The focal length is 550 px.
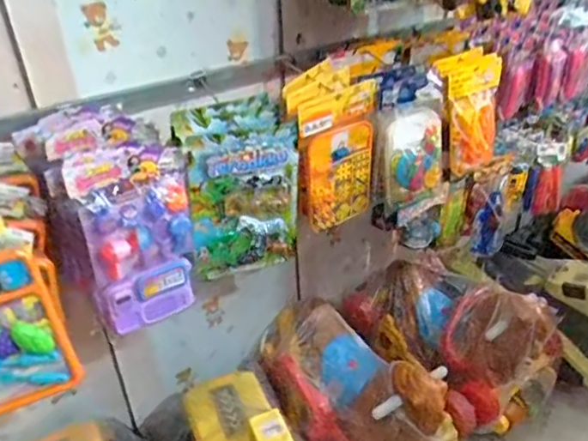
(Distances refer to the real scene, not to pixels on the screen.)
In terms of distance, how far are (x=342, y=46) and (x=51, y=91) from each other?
2.333 ft

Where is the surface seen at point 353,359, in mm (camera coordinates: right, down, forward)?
(185, 436, 1708)

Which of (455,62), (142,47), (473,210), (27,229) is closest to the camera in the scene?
(27,229)

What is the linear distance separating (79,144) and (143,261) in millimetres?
253

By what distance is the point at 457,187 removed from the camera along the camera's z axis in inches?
63.65

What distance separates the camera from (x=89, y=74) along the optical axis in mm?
1190

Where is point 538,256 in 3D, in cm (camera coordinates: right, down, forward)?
(87.9, 12.8, 193.6)

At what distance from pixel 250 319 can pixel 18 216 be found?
2.962 ft

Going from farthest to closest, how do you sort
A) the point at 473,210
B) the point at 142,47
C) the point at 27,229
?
the point at 473,210, the point at 142,47, the point at 27,229

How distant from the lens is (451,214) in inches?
67.57

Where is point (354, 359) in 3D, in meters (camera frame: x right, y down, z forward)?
(0.188, 0.436, 1.708)

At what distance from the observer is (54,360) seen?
3.325 ft

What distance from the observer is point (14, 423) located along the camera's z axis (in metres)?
1.471

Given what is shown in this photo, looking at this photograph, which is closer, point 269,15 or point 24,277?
point 24,277

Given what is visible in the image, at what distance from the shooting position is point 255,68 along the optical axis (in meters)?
1.404

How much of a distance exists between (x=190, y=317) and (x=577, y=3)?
143.5cm

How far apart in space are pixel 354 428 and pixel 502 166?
88.3 centimetres

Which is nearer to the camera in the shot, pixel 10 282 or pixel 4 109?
pixel 10 282

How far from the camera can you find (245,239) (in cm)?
127.7

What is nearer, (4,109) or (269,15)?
(4,109)

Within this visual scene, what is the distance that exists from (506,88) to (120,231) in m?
1.214

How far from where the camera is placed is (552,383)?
172.2 centimetres

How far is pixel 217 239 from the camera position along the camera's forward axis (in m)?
1.258
